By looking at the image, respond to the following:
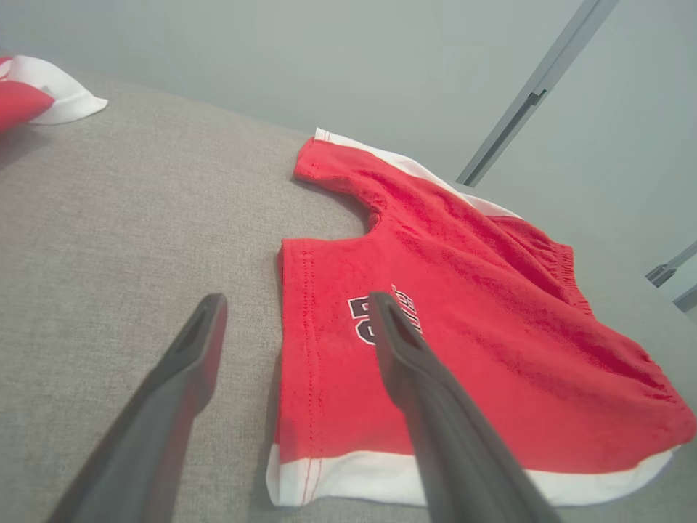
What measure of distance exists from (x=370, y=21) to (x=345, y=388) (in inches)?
26.95

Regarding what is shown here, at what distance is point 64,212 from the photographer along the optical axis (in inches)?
7.13

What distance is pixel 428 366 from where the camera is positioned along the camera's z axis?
78 mm

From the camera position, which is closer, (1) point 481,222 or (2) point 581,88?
(1) point 481,222

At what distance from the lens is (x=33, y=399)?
0.12m

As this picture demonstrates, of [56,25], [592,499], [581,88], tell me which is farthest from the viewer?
[581,88]

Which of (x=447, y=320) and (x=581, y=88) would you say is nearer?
(x=447, y=320)

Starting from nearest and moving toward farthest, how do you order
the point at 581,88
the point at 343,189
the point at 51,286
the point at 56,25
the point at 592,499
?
the point at 51,286, the point at 592,499, the point at 343,189, the point at 56,25, the point at 581,88

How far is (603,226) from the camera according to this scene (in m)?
1.16

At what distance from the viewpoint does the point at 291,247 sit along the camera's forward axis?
0.714 feet

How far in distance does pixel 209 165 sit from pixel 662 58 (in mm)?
1000

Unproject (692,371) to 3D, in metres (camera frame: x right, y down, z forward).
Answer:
(0.379, 0.122, 0.413)

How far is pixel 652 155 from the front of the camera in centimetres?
98.8

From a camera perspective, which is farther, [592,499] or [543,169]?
[543,169]

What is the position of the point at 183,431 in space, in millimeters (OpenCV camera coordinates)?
(-34, 35, 68)

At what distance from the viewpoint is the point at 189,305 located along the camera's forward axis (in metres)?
0.18

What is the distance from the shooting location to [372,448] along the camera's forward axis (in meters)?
0.16

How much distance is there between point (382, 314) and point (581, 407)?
0.23 metres

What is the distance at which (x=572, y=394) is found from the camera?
24.8 centimetres

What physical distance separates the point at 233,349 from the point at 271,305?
0.04 meters

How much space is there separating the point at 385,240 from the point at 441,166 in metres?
0.70

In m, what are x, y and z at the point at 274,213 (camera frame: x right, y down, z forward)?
(-0.056, -0.036, 0.264)

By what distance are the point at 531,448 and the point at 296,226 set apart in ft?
0.68
